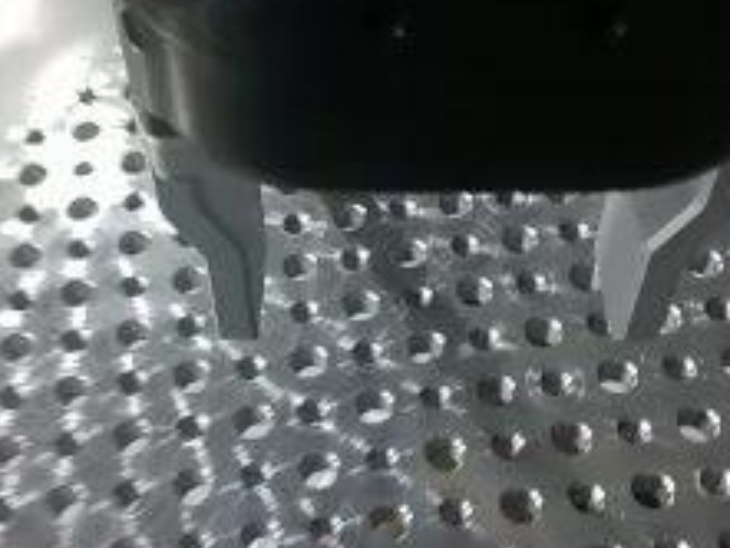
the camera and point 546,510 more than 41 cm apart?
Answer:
No
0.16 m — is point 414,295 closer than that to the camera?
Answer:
No
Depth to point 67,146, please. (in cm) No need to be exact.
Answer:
28 cm
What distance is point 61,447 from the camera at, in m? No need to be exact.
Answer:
0.23 m
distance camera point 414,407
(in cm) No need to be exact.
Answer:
23 cm
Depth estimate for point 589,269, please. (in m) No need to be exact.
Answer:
0.25 m
